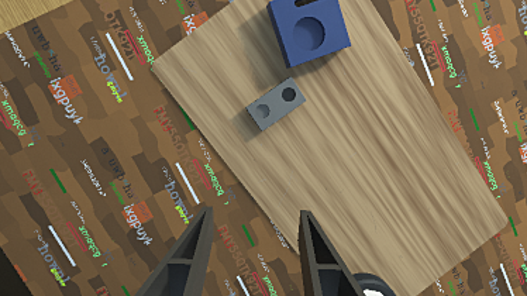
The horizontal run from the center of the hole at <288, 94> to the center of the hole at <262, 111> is 3.4 cm.
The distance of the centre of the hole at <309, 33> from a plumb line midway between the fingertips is 13.9 cm.
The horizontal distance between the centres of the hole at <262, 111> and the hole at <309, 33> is 9.4 cm.
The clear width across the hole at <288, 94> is 1.6 cm.
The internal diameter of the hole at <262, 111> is 1.6 cm.
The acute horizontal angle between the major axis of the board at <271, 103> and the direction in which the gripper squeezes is 37 deg.
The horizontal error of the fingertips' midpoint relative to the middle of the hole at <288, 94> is 8.1 cm.
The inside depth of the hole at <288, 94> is 1.1 cm.
